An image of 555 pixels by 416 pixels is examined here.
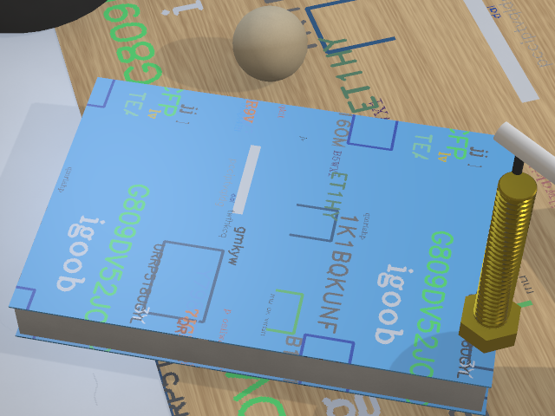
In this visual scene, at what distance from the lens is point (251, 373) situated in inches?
27.51

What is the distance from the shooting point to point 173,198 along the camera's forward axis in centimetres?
73.7

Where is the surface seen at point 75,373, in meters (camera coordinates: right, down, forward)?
(-0.099, 0.081, 0.701)

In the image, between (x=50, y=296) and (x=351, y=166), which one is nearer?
(x=50, y=296)

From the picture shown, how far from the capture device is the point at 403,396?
2.260 ft

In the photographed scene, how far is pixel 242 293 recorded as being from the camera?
699 mm

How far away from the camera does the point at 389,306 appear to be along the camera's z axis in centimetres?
69.5

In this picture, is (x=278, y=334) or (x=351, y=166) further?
(x=351, y=166)

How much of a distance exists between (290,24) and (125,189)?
13.9 centimetres

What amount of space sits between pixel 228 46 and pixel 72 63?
9.2 centimetres

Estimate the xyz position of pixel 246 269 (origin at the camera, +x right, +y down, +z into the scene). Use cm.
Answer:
(-1.5, 3.0, 70.9)

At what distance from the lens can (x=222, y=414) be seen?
26.98 inches

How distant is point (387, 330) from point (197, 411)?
99mm

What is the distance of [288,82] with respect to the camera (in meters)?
0.827

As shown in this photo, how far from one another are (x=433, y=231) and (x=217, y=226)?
0.109 m

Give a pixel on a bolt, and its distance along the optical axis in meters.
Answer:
[500, 268], 0.447 meters

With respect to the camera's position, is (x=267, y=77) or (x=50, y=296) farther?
(x=267, y=77)

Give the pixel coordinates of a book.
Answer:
[268,243]

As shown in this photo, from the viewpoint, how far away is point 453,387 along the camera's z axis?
26.58 inches
